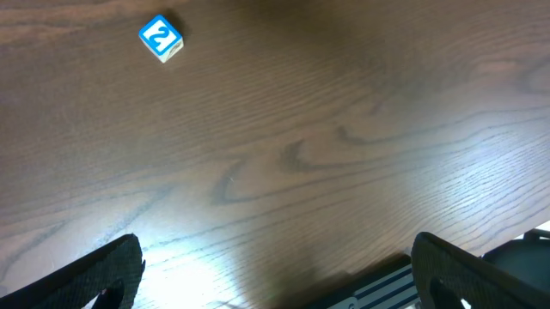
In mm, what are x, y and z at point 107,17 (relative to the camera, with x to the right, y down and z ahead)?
(-168, -139, 282)

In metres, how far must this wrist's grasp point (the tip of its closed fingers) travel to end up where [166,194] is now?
0.246

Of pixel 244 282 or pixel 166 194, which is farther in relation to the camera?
pixel 244 282

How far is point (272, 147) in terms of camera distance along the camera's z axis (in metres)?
0.335

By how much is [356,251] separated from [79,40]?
0.405 m

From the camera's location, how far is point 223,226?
32.8 cm

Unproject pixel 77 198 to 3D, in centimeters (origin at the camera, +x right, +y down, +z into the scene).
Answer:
(-20.3, 4.7, 28.8)

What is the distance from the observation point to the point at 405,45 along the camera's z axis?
0.370 meters

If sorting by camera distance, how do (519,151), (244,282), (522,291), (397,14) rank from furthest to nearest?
1. (519,151)
2. (397,14)
3. (244,282)
4. (522,291)

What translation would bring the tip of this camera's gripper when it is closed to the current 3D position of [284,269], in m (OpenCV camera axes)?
(0.015, 0.112, 0.257)

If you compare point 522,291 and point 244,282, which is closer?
point 522,291

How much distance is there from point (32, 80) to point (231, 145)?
0.672 feet

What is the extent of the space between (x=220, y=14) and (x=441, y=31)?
0.301 m

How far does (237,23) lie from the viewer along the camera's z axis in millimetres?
314

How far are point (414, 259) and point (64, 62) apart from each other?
0.338m

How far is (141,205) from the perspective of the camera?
304 mm

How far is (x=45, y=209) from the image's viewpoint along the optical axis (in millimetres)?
282

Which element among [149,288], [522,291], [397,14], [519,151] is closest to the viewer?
[522,291]

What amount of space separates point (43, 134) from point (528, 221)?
683 mm

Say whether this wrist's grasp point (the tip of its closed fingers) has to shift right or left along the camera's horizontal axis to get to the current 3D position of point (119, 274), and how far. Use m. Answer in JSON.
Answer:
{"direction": "left", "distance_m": 0.046}

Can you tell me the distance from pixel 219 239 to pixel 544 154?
1.730 feet

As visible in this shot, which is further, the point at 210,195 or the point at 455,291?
the point at 210,195

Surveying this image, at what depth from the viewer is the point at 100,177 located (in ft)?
0.958

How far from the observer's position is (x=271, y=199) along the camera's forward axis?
34.0cm

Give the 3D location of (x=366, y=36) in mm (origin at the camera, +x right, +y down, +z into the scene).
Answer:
(120, -149, 355)

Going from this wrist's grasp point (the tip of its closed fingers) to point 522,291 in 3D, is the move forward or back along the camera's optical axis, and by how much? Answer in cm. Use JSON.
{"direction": "back", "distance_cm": 3.8}

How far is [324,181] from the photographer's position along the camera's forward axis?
0.356 m
